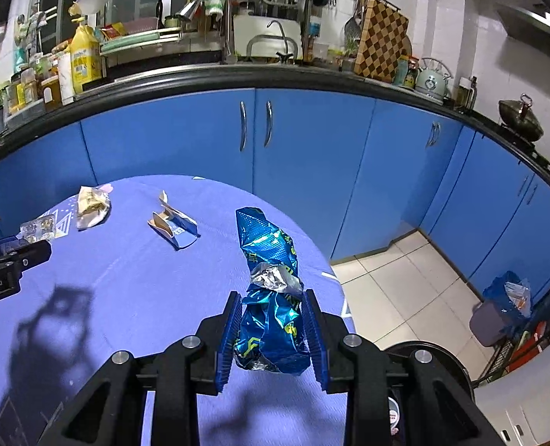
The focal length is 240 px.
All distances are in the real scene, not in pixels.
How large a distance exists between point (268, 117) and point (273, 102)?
3.7cm

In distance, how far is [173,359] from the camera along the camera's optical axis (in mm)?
62

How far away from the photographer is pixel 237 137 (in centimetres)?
50.1

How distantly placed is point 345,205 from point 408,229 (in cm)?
64.6

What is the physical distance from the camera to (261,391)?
0.538 ft

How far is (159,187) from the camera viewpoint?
386mm

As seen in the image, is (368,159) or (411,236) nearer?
(368,159)

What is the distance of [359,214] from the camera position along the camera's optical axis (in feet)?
2.914

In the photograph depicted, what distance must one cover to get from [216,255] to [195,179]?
19.1 cm

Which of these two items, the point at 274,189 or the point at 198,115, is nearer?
the point at 198,115

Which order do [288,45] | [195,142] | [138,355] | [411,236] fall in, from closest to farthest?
[138,355], [195,142], [288,45], [411,236]

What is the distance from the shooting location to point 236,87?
1.415 ft

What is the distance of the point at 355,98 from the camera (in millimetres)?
559

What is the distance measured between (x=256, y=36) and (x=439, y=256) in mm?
1450

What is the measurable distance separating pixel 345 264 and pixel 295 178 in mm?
596

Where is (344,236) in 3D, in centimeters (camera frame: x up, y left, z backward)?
(-5.4, -28.3, -94.7)

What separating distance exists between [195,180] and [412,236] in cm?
130.6

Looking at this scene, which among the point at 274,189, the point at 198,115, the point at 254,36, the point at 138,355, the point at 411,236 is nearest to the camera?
the point at 138,355

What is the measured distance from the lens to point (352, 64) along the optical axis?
2.951 ft

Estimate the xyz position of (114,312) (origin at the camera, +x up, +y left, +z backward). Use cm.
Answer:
(-9.3, 17.2, -20.0)

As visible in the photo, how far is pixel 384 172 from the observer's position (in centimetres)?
79.0

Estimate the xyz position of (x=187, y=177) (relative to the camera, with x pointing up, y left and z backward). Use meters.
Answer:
(0.085, 0.162, -0.417)

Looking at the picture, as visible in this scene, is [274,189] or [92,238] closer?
[92,238]
